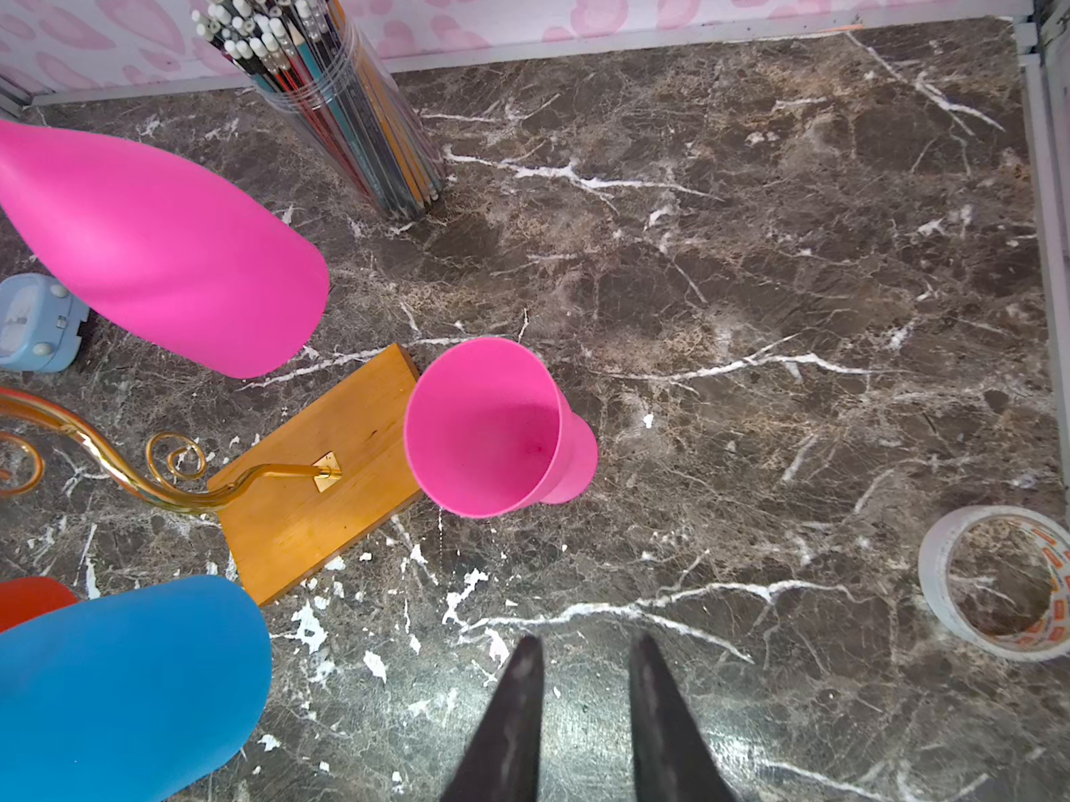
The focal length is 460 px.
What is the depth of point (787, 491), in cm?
35.2
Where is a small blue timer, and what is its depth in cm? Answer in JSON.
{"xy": [43, 343], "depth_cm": 45.2}
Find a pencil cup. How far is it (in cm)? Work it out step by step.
Pixel: (334, 93)
Edge pixels: (318, 150), (395, 83)
Span in the image = sqrt((395 - 318)^2 + (150 - 83)^2) = 102 px
Real span ≈ 7.8 cm
Distance from the camera = focal length * real span / span in the image = 460 * 7.8 / 102 = 35.2 cm
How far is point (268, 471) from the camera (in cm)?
33.4
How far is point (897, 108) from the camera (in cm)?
39.2
